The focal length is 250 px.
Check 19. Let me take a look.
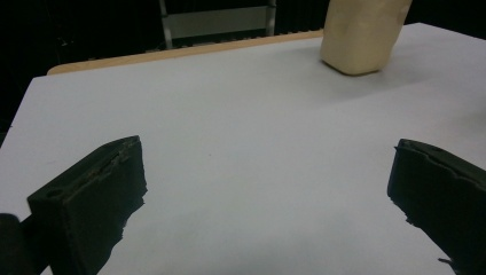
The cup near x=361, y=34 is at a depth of thirty-two centimetres.
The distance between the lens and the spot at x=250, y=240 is seventeen centimetres.
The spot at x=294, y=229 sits seventeen centimetres from the camera.
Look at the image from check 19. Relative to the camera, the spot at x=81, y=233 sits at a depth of six centimetres.
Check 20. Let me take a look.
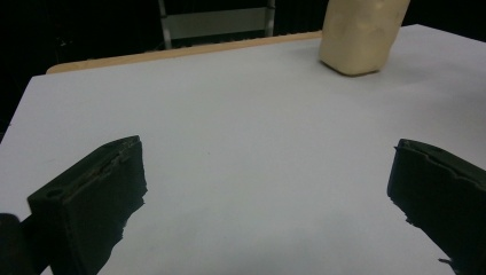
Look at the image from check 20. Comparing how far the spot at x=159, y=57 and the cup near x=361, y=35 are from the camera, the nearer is the cup near x=361, y=35.
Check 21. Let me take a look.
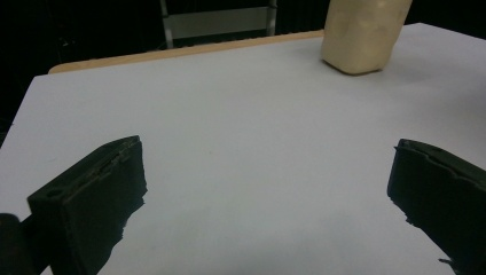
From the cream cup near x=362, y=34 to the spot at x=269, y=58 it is fourteen centimetres.
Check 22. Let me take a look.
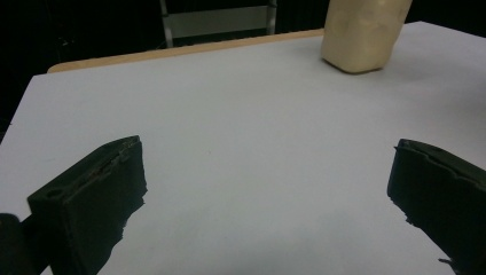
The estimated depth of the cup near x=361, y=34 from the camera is thirty-two centimetres.
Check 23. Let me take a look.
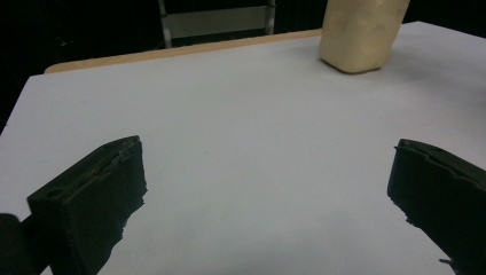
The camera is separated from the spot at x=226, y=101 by thirty centimetres.
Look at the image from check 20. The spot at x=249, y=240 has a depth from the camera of seventeen centimetres.
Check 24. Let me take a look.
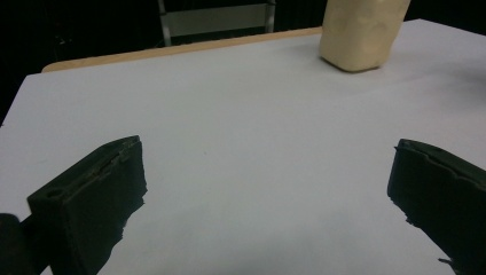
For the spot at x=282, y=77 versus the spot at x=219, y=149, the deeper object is the spot at x=282, y=77.
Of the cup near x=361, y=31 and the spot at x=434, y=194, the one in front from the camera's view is the spot at x=434, y=194.
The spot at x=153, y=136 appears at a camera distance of twenty-four centimetres.
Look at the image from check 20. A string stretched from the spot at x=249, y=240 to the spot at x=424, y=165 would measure twelve centimetres.
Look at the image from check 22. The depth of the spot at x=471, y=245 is six centimetres.
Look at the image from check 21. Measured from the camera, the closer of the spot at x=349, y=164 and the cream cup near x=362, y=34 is the spot at x=349, y=164.
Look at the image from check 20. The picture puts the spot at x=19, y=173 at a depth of twenty-one centimetres.
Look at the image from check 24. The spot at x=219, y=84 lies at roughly thirty-three centimetres from the camera.
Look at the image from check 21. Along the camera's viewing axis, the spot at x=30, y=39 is one hundred eight centimetres out.
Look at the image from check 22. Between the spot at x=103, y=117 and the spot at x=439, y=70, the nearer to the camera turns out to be the spot at x=103, y=117.
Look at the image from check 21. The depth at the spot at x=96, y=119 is twenty-seven centimetres.
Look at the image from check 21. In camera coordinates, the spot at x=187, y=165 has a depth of twenty-two centimetres.
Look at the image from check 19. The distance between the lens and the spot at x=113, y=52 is one hundred sixty-three centimetres.
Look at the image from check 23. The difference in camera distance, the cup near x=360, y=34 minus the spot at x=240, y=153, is ten centimetres.
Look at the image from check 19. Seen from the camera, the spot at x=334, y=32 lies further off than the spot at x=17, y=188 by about sixteen centimetres.
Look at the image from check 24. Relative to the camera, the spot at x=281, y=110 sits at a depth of twenty-eight centimetres.
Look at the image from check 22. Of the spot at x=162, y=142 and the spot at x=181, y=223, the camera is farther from the spot at x=162, y=142.
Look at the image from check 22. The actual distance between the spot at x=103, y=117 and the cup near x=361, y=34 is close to thirty-three centimetres.
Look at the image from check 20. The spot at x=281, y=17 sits one hundred eighty-nine centimetres from the camera.
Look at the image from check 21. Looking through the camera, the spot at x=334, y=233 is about seventeen centimetres away.
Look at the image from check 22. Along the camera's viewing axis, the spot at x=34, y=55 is one hundred twelve centimetres out.
